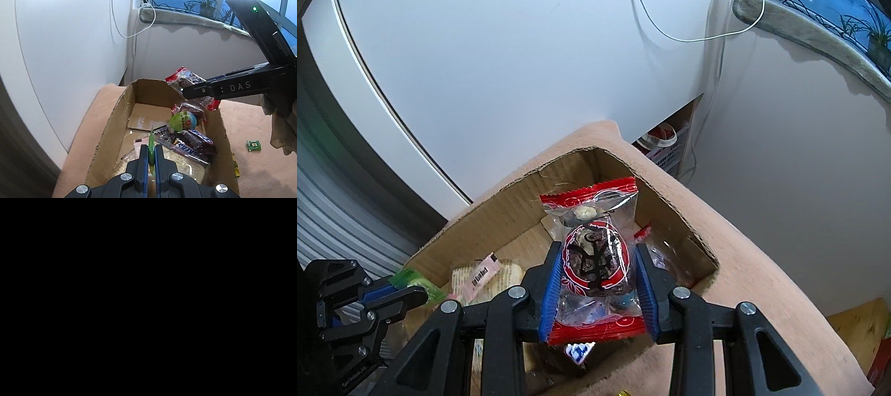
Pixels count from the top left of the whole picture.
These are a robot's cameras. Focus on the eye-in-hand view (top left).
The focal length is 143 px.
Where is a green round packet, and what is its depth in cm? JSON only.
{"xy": [183, 121], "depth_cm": 25.9}
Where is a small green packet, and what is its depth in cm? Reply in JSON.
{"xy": [254, 145], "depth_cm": 25.5}
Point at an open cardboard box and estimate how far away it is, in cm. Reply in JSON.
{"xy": [110, 120], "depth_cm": 19.9}
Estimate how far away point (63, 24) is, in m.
0.157
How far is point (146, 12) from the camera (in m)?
0.556
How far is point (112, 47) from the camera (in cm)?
43.5
